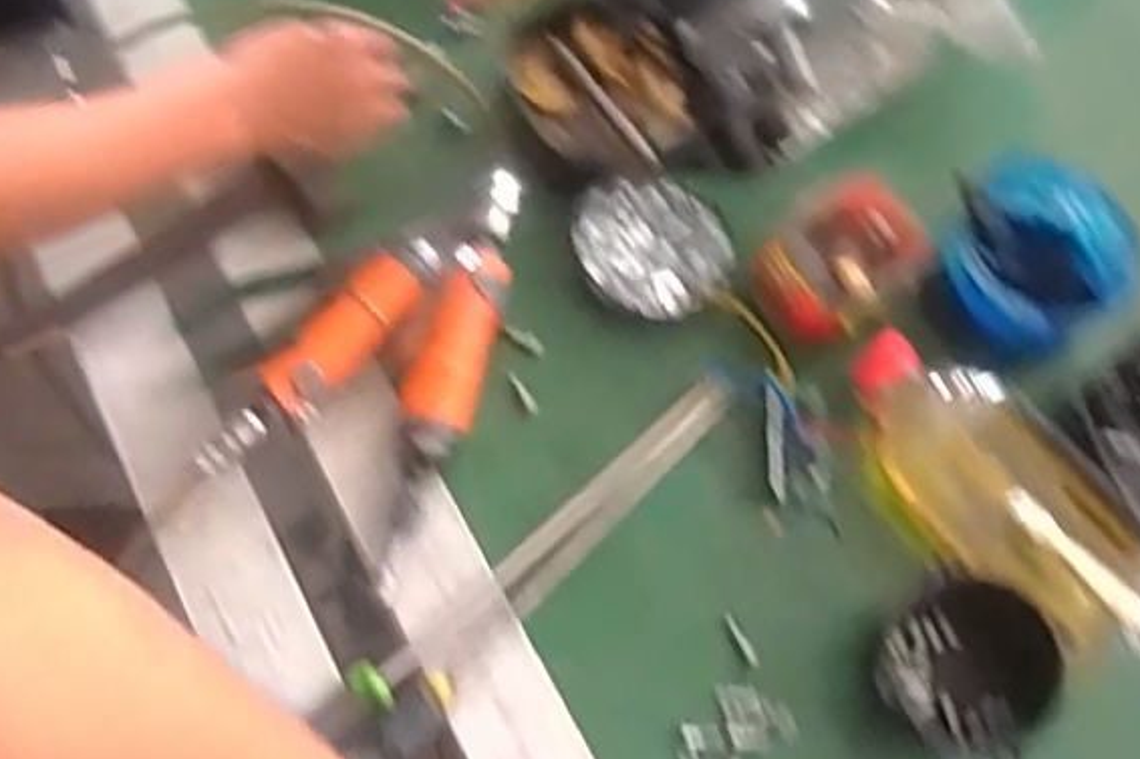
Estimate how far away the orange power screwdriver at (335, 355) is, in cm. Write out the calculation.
Edges: (432, 242), (204, 475)
Actual size across the view ≈ 20.2 cm
Size in the image = √((432 - 204)² + (475 - 242)²) = 326 px
Focal length ≈ 1210 px
Depth = focal length × actual size / size in the image = 1210 × 20.2 / 326 = 75.0 cm
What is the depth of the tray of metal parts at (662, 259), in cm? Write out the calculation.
Edges: (570, 248), (734, 248)
Actual size across the view ≈ 11.0 cm
Size in the image = 734 - 570 = 164 px
Depth = focal length × actual size / size in the image = 1210 × 11.0 / 164 = 81.2 cm
